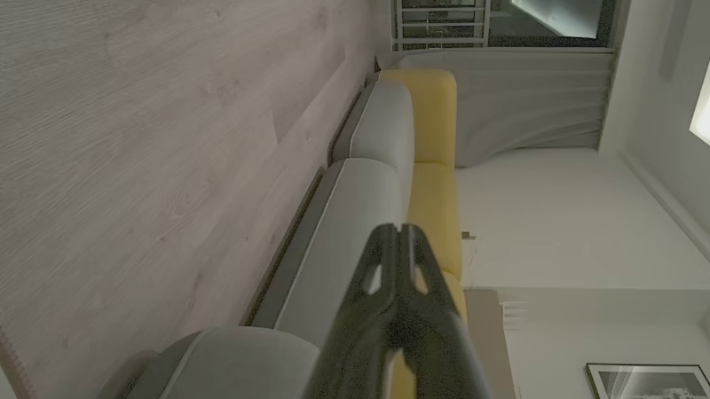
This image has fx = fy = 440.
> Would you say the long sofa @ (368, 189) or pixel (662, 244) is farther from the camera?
pixel (662, 244)
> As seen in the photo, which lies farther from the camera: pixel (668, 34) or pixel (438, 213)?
pixel (668, 34)
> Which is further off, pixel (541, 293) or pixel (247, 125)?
pixel (541, 293)
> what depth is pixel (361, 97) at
2.56 m
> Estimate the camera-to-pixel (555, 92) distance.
3.53 m
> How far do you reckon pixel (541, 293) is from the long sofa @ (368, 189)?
1.36 m
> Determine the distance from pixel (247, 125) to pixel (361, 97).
1.46 m
